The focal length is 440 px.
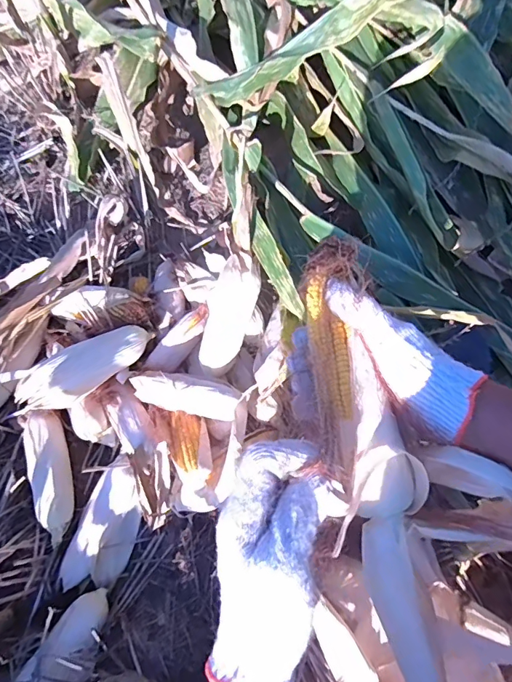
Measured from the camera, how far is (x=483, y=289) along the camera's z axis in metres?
0.77

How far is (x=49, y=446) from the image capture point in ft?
2.36

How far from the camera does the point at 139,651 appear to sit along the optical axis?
65.7cm

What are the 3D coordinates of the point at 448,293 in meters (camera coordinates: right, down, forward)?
(0.317, -0.079, 0.733)

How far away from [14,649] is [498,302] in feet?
3.01

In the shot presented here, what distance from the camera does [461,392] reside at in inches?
11.76

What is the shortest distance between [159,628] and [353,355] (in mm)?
603

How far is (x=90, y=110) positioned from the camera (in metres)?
1.04

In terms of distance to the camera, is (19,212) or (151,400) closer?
(151,400)

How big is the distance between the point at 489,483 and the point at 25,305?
802mm

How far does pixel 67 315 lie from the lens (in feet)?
2.86

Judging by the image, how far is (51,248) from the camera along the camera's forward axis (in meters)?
0.99

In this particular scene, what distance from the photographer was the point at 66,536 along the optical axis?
2.284ft

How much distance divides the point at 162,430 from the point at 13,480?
25.2 centimetres

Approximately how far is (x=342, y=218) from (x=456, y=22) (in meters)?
0.35

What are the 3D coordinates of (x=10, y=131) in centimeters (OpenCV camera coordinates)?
(-62.0, -53.0, 112.2)

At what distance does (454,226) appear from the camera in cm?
72.7

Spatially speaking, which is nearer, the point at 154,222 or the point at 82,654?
the point at 82,654

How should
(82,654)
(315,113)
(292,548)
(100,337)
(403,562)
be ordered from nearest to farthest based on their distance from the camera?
1. (292,548)
2. (403,562)
3. (82,654)
4. (100,337)
5. (315,113)

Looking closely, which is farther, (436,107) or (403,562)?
(436,107)

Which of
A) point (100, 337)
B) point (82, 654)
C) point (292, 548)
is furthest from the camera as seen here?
point (100, 337)

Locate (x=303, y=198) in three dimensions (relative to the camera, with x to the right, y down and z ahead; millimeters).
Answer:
(100, -301, 937)

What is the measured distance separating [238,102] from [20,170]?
1.879ft
